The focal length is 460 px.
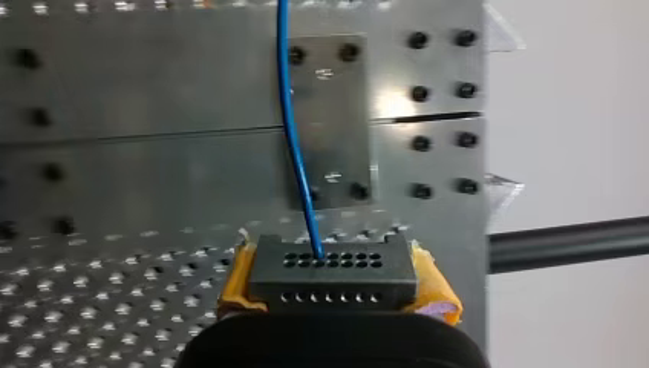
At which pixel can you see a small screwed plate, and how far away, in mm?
(337,92), 266 mm

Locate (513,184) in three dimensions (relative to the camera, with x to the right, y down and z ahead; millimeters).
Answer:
(128, -8, 317)

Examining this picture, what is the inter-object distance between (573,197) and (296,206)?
219 mm

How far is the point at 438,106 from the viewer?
0.281m

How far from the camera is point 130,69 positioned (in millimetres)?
251

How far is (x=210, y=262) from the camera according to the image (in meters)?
0.280

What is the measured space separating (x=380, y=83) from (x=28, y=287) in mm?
237

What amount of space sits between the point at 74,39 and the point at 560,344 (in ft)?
1.307

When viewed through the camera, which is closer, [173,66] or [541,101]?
[173,66]

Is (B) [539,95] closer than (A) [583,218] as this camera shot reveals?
Yes

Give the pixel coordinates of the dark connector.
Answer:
(334, 269)

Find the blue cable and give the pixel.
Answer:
[294, 131]

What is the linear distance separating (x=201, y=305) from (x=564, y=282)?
0.271 metres

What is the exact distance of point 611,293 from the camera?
366 mm

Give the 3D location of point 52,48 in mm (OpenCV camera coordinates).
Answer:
(-144, -78, 243)

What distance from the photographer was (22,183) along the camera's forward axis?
25.5 centimetres

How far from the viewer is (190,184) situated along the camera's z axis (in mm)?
269

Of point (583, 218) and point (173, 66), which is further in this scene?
point (583, 218)

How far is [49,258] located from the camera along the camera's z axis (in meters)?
0.266

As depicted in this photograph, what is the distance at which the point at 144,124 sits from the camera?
10.14 inches
